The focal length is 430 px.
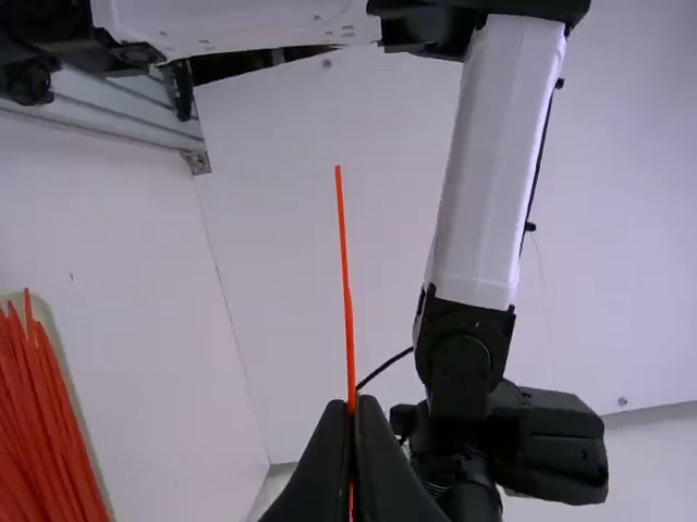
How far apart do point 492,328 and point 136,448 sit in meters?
0.458

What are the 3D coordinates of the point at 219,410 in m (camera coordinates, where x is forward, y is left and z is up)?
(0.727, 0.223, -0.247)

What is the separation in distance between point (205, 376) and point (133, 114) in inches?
16.16

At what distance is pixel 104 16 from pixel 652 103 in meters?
0.811

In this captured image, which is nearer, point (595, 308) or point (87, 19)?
point (87, 19)

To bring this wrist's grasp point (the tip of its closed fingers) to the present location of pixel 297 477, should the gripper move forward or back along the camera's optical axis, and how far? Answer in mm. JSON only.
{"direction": "back", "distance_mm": 33}

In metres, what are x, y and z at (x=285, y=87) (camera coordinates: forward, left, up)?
(0.761, 0.114, 0.320)

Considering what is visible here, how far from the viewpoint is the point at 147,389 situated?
54.8 centimetres

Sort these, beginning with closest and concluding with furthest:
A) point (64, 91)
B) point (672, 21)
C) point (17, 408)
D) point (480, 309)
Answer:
point (480, 309)
point (17, 408)
point (64, 91)
point (672, 21)

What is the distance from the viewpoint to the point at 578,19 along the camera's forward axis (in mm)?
246

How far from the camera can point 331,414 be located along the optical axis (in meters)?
0.082

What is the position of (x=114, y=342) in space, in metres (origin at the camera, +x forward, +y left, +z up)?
(0.506, 0.280, -0.091)

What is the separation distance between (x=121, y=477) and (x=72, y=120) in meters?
0.398

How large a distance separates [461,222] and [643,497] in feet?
2.339

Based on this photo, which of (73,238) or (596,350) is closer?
(73,238)

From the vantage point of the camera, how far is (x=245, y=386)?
0.854 m

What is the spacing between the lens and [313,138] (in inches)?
30.38

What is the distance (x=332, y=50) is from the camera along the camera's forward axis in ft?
2.435

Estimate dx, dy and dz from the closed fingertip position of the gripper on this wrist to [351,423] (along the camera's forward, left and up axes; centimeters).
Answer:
(-1.6, 0.0, 0.6)

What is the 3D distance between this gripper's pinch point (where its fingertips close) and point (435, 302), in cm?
17.8

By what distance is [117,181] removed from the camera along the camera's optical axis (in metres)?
0.569

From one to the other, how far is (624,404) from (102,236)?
3.032ft

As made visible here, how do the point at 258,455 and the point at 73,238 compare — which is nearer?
the point at 73,238

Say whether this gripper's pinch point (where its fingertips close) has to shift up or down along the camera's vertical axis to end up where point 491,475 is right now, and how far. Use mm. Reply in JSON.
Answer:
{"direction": "down", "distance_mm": 95}

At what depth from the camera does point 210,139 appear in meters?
0.785

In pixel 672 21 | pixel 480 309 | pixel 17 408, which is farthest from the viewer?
pixel 672 21

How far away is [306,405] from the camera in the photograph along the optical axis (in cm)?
86.1
